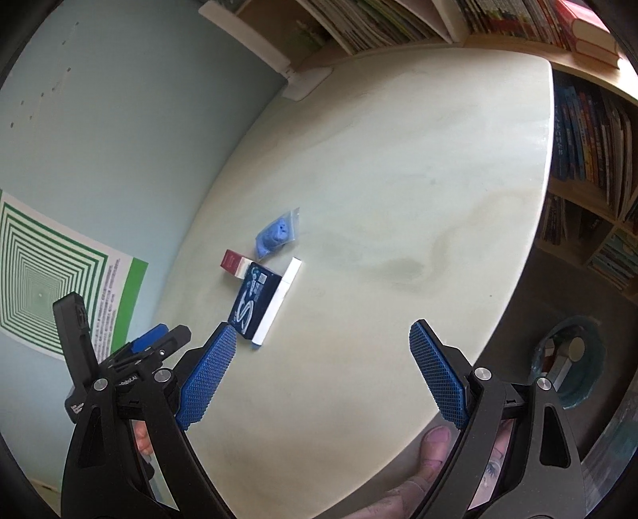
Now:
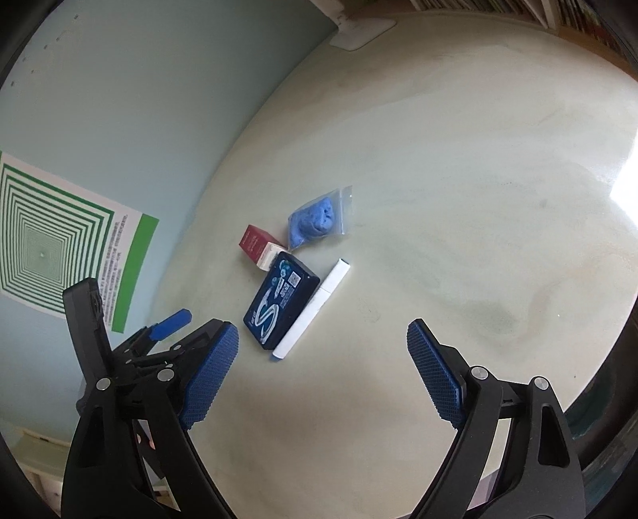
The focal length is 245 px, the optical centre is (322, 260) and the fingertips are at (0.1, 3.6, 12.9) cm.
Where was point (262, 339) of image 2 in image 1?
[243, 330]
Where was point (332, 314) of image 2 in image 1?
[292, 299]
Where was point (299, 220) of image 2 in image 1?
[263, 237]
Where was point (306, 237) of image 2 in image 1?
[269, 249]
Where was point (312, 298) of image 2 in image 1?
[277, 289]
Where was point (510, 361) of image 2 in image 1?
[424, 296]
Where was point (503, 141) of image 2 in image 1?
[404, 146]
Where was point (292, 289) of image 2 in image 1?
[262, 285]
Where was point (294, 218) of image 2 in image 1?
[259, 237]
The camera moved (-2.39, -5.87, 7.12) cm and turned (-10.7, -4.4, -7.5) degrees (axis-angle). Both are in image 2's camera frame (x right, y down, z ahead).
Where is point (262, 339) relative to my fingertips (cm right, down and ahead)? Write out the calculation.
Same point in image 1: (243, 330)
Lens distortion: small
Corrected for the turn = (243, 330) rotated by (10.7, 4.4, 7.5) degrees = (260, 273)
Disparity in y = 273 - 339 = -66 px
Pixels from centre = 273 - 260 = 13 px
Depth = (focal length * move down - pixels from centre * move ahead) / disparity = (245 * (-5.87) - 13 * 7.12) / (-66) = (-1438.15 - 92.56) / (-66) = -1530.71 / (-66) = 23.2 cm
Right of the camera: about -6.0 cm
Down from the camera: about 7.9 cm
Offset = (right, down, depth) - fingertips = (-6.0, 7.9, 23.2) - (0.1, 3.6, 12.9) = (-6.1, 4.3, 10.3) cm
Between the fingers? no
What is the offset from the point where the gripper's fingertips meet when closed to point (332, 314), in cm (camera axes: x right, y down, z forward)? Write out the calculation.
Same point in image 1: (292, 299)
Lens distortion: small
Corrected for the turn = (292, 299) rotated by (10.7, 4.4, 7.5) degrees = (309, 250)
Disparity in y = 250 - 314 = -64 px
Pixels from centre = 250 - 260 = -10 px
Depth = (focal length * move down - pixels from centre * move ahead) / disparity = (245 * (-5.87) - (-10) * 7.12) / (-64) = (-1438.15 - (-71.2)) / (-64) = -1366.95 / (-64) = 21.4 cm
Right of the camera: about 1.0 cm
Down from the camera: about 4.8 cm
Offset = (right, down, depth) - fingertips = (1.0, 4.8, 21.4) - (0.1, 3.6, 12.9) = (0.9, 1.2, 8.5) cm
Between the fingers? no
